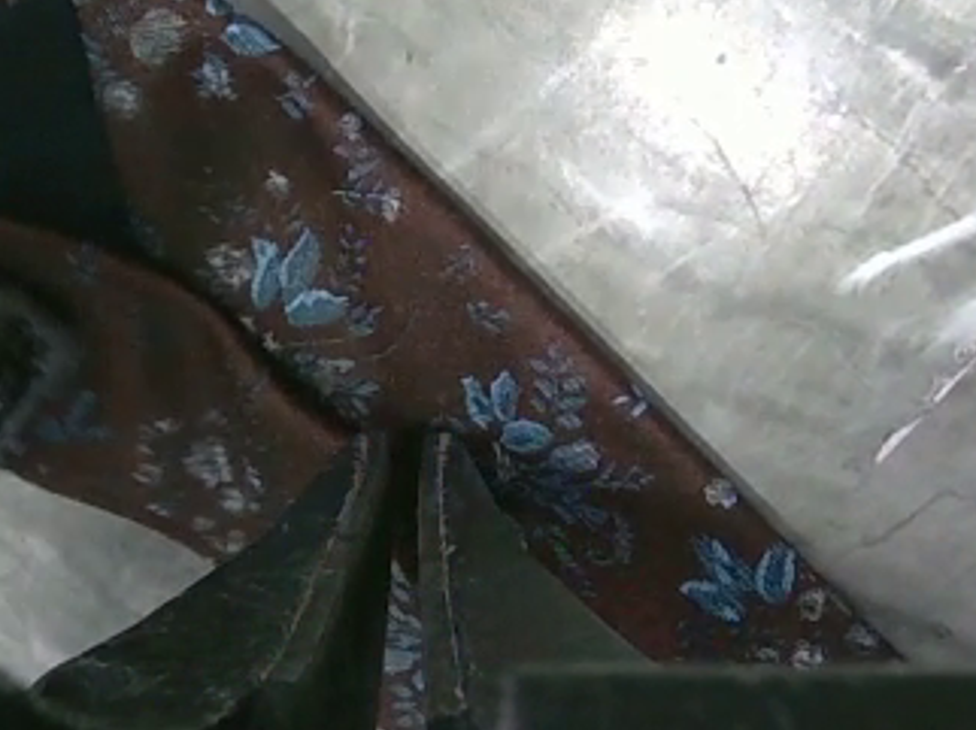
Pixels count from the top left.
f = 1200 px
[INFO] the fabric located at (277, 292) L-R distance from jaws: Left: 0.6 inches
[INFO] the fabric located at (277, 292) along-axis offset from the jaw tips: 0.7 inches
